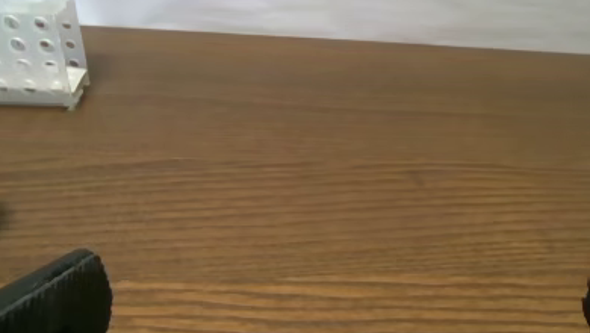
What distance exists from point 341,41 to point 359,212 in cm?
31.2

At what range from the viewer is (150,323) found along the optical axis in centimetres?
28.7

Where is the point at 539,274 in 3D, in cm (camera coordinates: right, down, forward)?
(16.5, 7.3, 32.5)

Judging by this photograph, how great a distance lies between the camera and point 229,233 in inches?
13.48

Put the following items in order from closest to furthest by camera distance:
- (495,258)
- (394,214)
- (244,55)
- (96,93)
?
(495,258)
(394,214)
(96,93)
(244,55)

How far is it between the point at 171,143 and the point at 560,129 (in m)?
0.375

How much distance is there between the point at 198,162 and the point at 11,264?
0.462 feet

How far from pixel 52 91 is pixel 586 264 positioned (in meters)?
0.448

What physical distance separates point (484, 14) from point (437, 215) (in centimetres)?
35.5

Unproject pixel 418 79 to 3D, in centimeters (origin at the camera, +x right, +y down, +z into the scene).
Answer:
(14.0, -9.9, 54.6)

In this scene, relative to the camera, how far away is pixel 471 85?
541 mm

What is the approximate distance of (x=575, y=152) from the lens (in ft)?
1.465

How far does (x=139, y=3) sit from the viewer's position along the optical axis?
590 mm

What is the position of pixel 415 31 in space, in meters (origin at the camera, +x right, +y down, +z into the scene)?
(0.155, -0.174, 0.615)

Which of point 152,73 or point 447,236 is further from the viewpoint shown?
point 152,73

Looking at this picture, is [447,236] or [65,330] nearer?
[65,330]

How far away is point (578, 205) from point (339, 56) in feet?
1.014

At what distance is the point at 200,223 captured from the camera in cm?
34.9

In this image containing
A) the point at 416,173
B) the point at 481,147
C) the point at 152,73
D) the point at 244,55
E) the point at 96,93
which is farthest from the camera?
the point at 244,55

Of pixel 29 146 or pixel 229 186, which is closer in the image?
pixel 229 186

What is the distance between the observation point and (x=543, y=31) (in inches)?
24.27

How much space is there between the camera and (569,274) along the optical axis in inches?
12.85

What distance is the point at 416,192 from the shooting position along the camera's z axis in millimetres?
387
